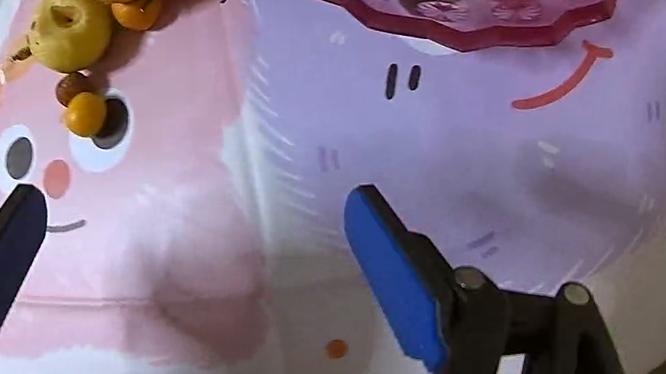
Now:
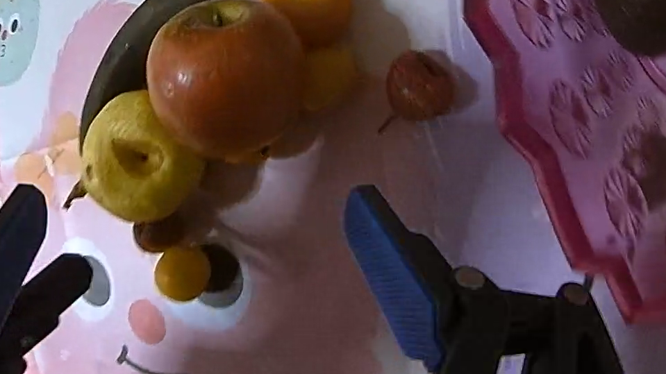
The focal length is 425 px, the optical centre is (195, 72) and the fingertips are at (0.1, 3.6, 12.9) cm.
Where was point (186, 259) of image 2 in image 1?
[91, 99]
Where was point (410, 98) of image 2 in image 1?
out of view
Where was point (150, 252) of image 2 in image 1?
[65, 105]
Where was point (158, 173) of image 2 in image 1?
[77, 25]
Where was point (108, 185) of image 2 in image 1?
[44, 31]
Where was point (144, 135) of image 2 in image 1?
[71, 2]
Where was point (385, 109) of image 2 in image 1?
out of view
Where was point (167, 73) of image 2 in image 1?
out of view
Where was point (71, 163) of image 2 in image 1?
[19, 71]
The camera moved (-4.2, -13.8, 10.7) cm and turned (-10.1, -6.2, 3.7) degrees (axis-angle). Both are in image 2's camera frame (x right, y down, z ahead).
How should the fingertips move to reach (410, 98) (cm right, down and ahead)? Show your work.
Same point in image 1: out of view, so can't triangulate
Depth ≈ 16.3 cm
Right of the camera ≈ 9.1 cm
Down from the camera ≈ 1.1 cm
From the fingertips = (right, down, depth) − fingertips = (9.1, 1.1, 16.3) − (0.1, 3.6, 12.9) = (9.0, -2.5, 3.4) cm
Is that point where the fingertips would close? no
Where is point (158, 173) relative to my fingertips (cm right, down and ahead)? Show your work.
Same point in image 1: (77, 25)
Lens distortion: small
Corrected for the turn = (77, 25) rotated by (10.1, 6.2, -3.7) degrees = (117, -45)
Shift in y = -45 − 173 = -218 px
Pixels from centre = -45 − 72 = -117 px
Depth = (focal length × move down − pixels from centre × move ahead) / shift = (425 × (-13.8) − (-117) × 10.7) / (-218) = (-5865 − (-1251.9)) / (-218) = -4613.1 / (-218) = 21.2 cm
Right of the camera = (x − centre x) × depth / focal length = (158 − 195) × 21.2 / 425 = -1.8 cm
Down from the camera = (y − centre y) × depth / focal length = (173 − 72) × 21.2 / 425 = 5.0 cm
From the fingertips = (right, down, depth) − fingertips = (-1.8, 5.0, 21.2) − (0.1, 3.6, 12.9) = (-1.9, 1.4, 8.3) cm
Is that point where the fingertips would close? no
